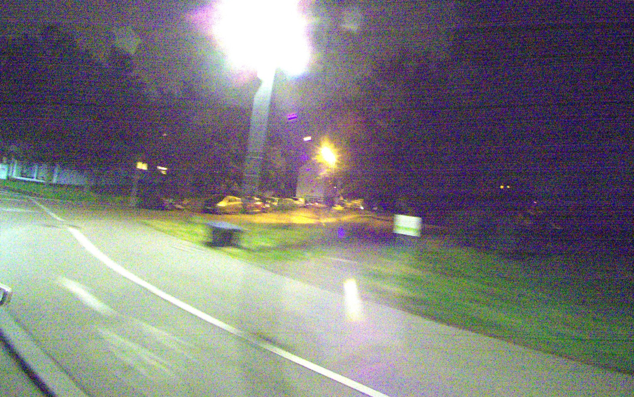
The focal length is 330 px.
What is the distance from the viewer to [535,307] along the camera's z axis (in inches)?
269

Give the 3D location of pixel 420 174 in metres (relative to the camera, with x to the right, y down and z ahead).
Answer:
(7.60, -2.34, 24.16)

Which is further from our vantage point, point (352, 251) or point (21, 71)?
point (21, 71)

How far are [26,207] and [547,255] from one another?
20355mm

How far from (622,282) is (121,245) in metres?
13.7

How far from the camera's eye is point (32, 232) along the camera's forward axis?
7.77 m

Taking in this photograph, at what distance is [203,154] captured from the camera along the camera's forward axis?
32.1 m

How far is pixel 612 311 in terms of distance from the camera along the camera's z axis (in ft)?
24.3

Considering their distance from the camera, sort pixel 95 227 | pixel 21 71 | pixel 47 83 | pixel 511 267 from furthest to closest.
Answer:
pixel 47 83, pixel 21 71, pixel 511 267, pixel 95 227

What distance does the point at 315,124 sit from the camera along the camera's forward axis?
3.84 m

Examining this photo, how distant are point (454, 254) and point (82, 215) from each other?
578 inches

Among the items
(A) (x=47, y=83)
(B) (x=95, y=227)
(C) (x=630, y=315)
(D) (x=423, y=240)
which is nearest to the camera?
(C) (x=630, y=315)

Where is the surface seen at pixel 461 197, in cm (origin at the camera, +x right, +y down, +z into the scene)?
(960, -64, 2183)

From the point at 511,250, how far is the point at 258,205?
23.5 meters

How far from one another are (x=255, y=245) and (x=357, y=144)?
3012 centimetres

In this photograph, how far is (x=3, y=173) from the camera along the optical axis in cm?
3141

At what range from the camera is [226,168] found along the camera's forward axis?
31784 mm

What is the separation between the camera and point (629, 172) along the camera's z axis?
8841 mm

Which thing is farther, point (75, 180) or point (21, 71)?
point (75, 180)

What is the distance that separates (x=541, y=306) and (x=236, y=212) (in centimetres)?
2331

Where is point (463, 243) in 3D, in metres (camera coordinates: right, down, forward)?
(6.30, 1.52, 14.18)

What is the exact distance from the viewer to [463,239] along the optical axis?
1367 centimetres

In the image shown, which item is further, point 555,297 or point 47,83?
point 47,83
